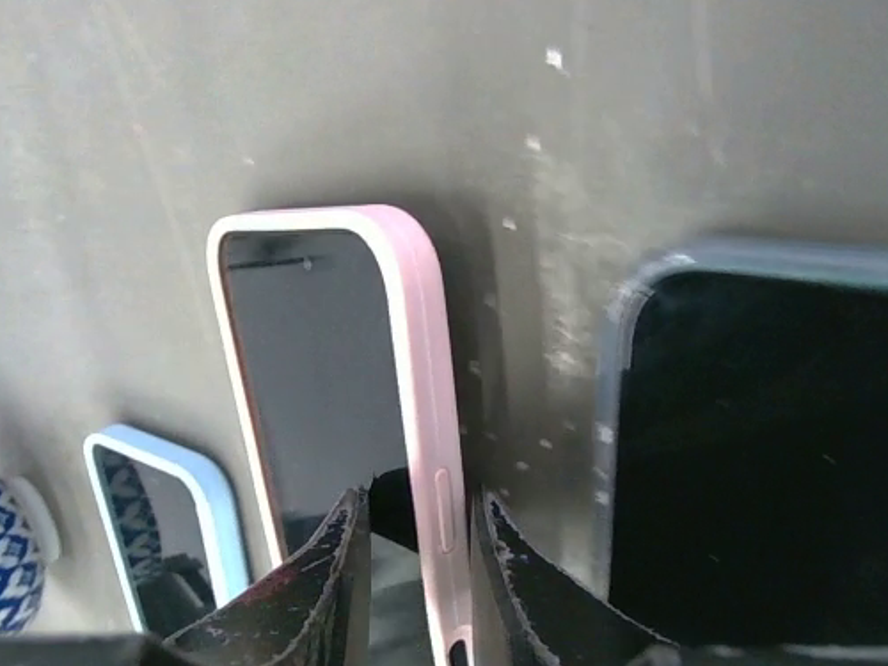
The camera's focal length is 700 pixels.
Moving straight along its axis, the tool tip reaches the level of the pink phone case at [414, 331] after 0.5 inches.
